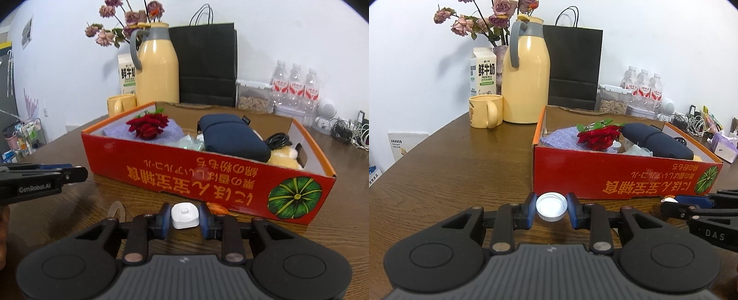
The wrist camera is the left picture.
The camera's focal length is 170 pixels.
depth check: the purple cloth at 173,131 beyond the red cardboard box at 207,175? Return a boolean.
true
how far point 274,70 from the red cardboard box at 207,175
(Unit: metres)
Approximately 0.577 m.
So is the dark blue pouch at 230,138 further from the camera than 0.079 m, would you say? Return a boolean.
true
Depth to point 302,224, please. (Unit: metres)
The camera is 0.158 m from point 302,224.
